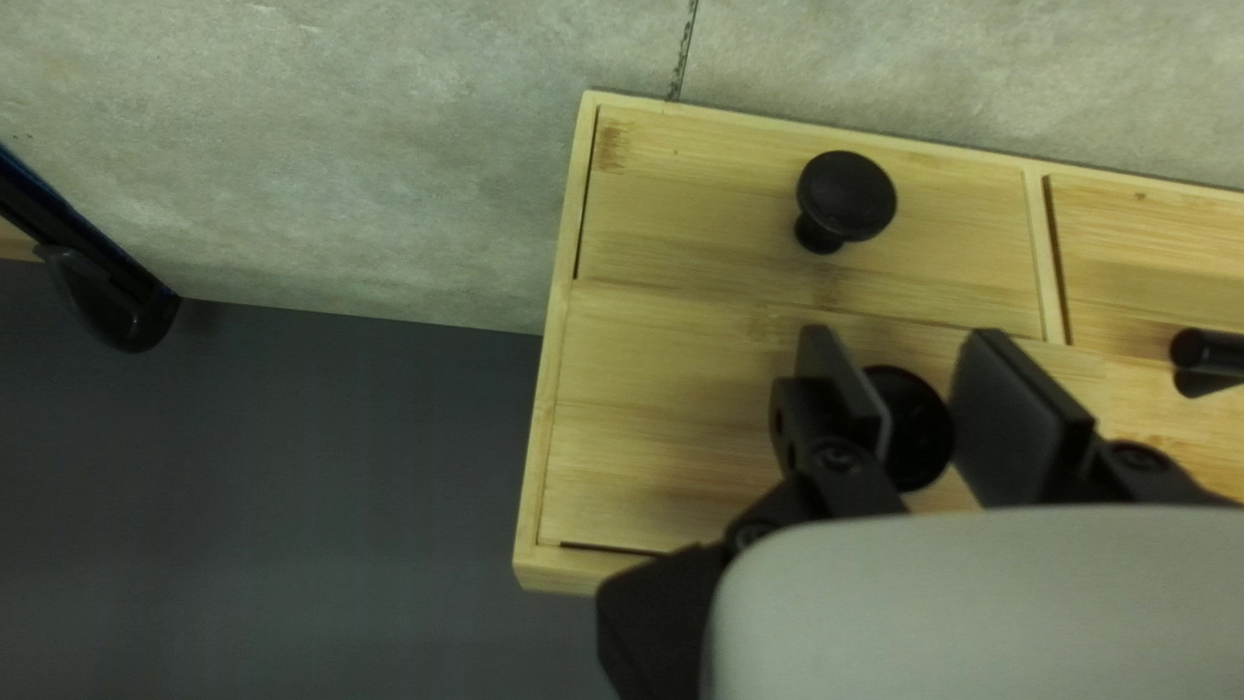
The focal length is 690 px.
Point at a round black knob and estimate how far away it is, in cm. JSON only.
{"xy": [924, 435], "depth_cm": 16.4}
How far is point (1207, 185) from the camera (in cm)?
26.8
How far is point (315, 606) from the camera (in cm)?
44.5
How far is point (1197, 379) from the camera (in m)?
0.217
